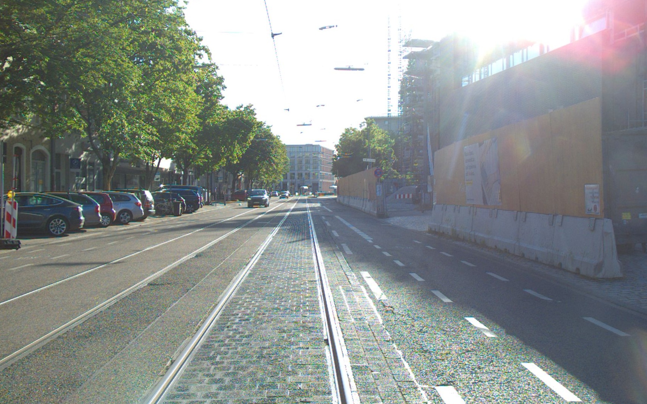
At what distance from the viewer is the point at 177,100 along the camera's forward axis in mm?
36517

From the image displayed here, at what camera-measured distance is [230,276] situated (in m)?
10.9

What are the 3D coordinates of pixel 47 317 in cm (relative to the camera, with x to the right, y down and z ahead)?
(-339, 135, 761)

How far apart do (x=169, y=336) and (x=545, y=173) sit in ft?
30.3

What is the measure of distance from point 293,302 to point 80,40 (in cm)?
1538

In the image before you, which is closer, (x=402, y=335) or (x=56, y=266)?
(x=402, y=335)

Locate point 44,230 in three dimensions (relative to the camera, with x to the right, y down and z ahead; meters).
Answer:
(-9.77, 0.94, 21.59)

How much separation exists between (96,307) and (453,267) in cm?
666

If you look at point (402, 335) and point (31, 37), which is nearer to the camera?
point (402, 335)

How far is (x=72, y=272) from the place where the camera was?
1151cm

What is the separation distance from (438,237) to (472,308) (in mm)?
12019

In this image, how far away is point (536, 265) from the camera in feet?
39.2

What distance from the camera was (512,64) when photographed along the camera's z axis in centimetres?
5758

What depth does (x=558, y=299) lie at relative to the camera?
27.4 ft

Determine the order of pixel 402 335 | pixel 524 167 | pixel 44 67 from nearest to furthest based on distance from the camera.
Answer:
pixel 402 335, pixel 524 167, pixel 44 67

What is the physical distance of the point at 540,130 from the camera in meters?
13.0

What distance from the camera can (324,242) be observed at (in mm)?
17429

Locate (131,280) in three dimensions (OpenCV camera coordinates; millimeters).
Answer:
(-3290, 1282, 10567)

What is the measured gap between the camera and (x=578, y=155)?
37.3 feet

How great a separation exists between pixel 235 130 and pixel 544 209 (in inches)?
1501

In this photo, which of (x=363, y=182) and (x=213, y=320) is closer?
(x=213, y=320)

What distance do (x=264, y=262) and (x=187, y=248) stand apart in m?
4.05

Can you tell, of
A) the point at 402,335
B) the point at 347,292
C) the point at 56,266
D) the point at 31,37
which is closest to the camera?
the point at 402,335
